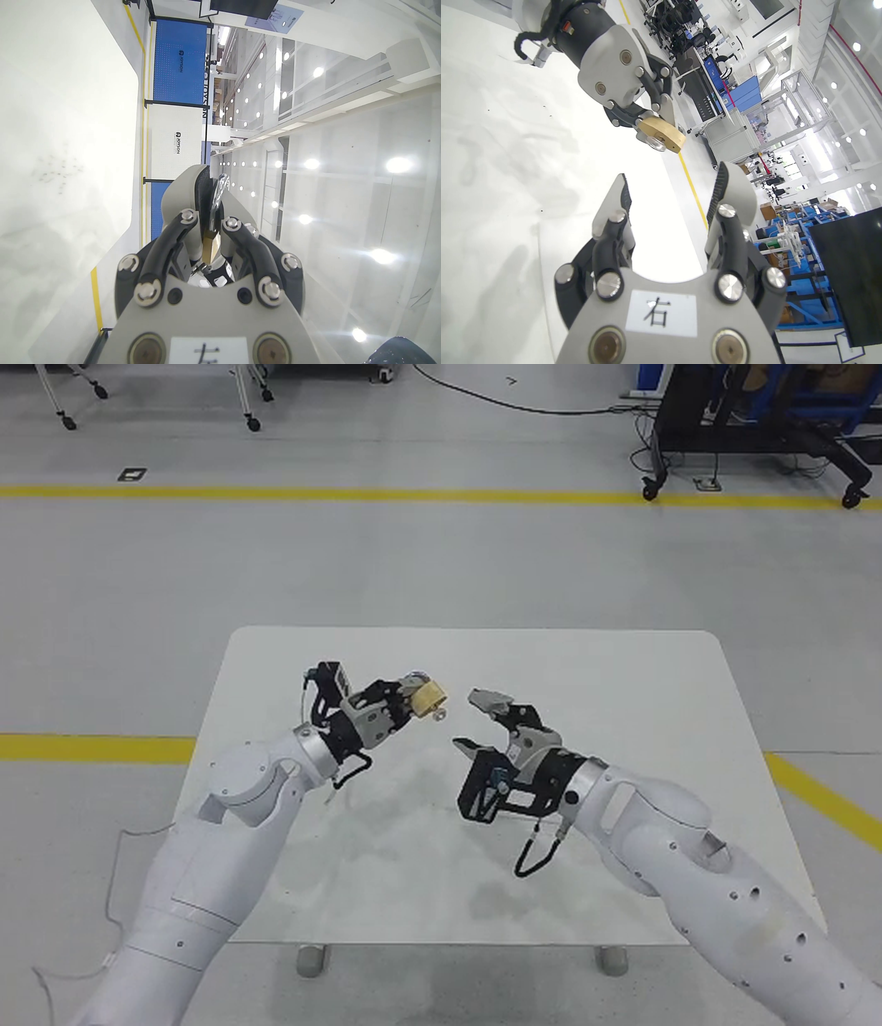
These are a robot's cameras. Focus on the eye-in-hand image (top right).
pixel (780, 246) observed depth: 3.0 meters.
nearer of pixel (826, 295) and pixel (569, 45): Pixel (569, 45).
distance from camera to pixel (751, 149): 3.0 meters.
pixel (811, 31) observed depth: 4.6 meters.
pixel (813, 175) z distance from camera: 6.0 meters.
